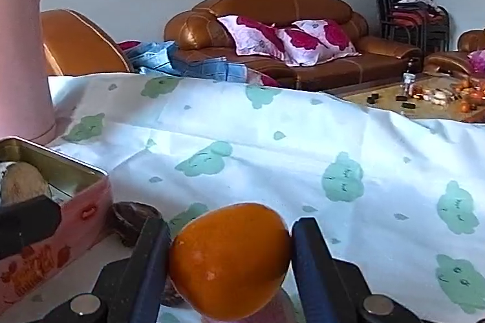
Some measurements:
Q: width of the orange located at <231, 257>? A rough figure will do.
A: 4 cm
